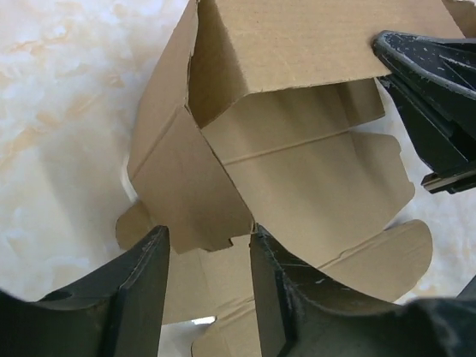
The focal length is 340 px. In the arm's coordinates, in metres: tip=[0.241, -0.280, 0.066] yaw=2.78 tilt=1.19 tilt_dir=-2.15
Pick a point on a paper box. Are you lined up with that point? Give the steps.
Paper box: at (259, 87)
Spot straight below the gripper: (208, 233)
Offset right in the image ≈ -0.001 m
Offset up in the image ≈ 0.049 m
Image right, in the arm's axes = (cos(yaw), sin(yaw)) = (cos(2.78), sin(2.78)) = (-0.935, 0.354)
Image up, in the arm's axes = (-sin(yaw), cos(yaw)) = (-0.354, -0.935)
Move = offset right × image right + offset up × image up = -0.001 × (-0.935, 0.354) + 0.049 × (-0.354, -0.935) = (-0.016, -0.046) m
Target = tip + move = (0.241, -0.280) + (-0.016, -0.046) = (0.225, -0.326) m
Distance to move = √((-0.016)² + (-0.046)²) = 0.049 m
Lined up (within 0.02 m)? 0.049 ≥ 0.02, so no
